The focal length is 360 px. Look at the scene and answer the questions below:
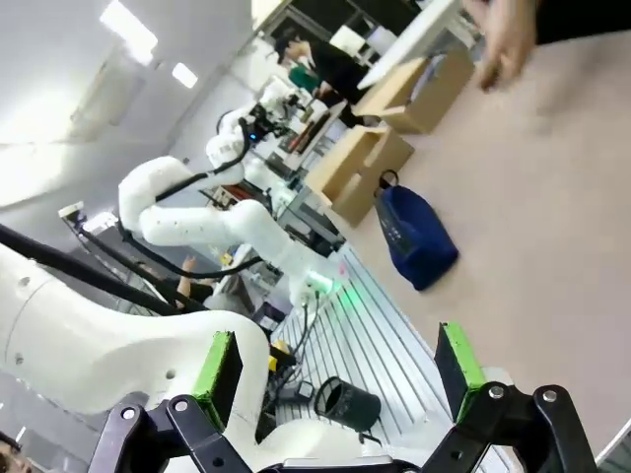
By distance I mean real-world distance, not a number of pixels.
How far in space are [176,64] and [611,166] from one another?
14.857ft

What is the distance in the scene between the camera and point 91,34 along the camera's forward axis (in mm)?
1845

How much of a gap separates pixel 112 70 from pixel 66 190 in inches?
53.10

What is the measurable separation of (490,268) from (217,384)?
39.1 cm

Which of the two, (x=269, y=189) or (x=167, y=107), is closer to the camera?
(x=269, y=189)

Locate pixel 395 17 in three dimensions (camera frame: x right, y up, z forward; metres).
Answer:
(1.319, 3.718, 4.992)

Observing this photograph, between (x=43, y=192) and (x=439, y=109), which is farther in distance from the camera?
(x=43, y=192)

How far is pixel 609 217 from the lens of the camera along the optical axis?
0.930 feet

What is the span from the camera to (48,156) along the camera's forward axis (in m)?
2.323

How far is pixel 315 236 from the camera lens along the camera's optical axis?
2.815 meters

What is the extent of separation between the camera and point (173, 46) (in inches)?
130.27

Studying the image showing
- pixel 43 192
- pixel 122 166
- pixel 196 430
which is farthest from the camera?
pixel 122 166

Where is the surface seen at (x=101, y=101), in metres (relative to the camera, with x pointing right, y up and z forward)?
(-1.932, 1.292, 2.672)

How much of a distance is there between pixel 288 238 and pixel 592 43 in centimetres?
93.7

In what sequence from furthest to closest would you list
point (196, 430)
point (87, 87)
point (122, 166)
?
point (122, 166)
point (87, 87)
point (196, 430)

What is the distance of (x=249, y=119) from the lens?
120.7 cm

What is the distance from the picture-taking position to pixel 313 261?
111.2cm

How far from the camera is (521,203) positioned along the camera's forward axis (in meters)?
0.422

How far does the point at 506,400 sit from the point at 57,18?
2430 millimetres

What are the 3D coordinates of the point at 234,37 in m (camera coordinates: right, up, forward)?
(-1.299, 3.304, 5.026)

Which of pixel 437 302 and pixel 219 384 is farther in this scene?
pixel 437 302

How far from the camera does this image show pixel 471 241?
0.473 meters

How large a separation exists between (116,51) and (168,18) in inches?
27.91
